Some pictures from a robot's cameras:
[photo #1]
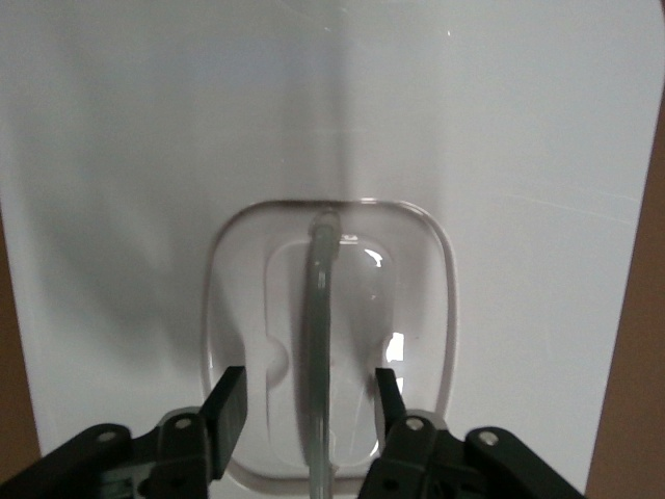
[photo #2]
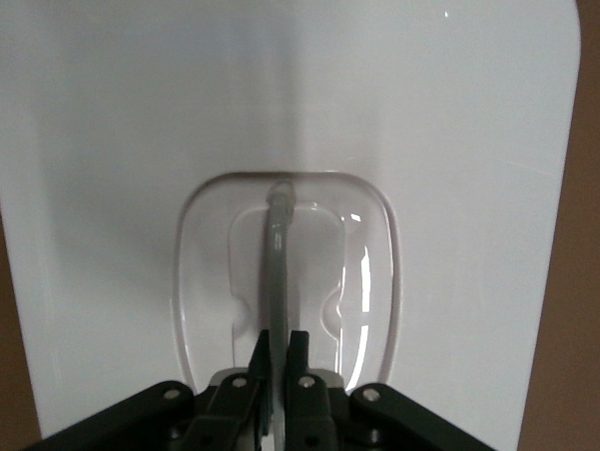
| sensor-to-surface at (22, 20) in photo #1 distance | 145 mm |
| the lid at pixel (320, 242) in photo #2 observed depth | 200 mm |
